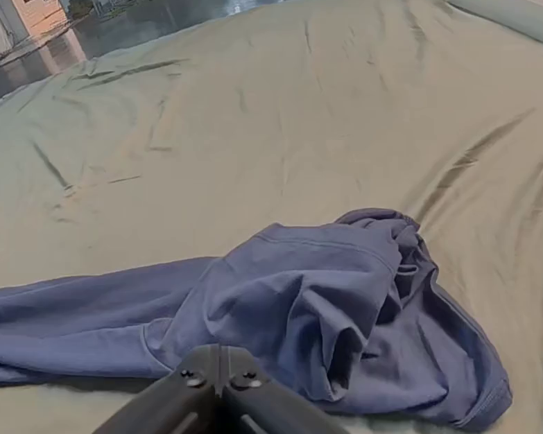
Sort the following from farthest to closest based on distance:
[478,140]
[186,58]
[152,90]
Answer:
[186,58] > [152,90] > [478,140]

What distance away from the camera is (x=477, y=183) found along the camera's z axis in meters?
0.356

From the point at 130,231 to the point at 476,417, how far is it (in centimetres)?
37.6

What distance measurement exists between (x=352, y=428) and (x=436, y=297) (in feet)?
0.352

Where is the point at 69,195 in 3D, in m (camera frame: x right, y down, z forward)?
(-0.290, -0.027, 0.518)

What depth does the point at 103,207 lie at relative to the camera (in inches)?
18.67

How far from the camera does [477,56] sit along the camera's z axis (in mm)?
527

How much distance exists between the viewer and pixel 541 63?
1.552 ft

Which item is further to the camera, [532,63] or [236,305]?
[532,63]

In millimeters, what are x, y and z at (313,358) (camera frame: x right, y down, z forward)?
(27, 87, 233)

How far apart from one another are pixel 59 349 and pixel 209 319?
15.6 centimetres

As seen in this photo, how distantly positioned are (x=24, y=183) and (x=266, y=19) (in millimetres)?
684

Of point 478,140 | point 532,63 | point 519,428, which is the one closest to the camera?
point 519,428

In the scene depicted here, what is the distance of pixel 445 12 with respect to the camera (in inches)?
26.65

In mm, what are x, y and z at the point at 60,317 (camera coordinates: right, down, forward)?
(-199, 101, 336)

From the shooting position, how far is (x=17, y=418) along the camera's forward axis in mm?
269

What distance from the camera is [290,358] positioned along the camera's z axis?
0.791ft

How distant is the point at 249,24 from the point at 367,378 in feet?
2.928

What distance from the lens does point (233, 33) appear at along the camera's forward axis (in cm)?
88.4

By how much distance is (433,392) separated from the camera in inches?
8.49

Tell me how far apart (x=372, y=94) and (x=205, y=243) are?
1.018ft

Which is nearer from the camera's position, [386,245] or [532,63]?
[386,245]
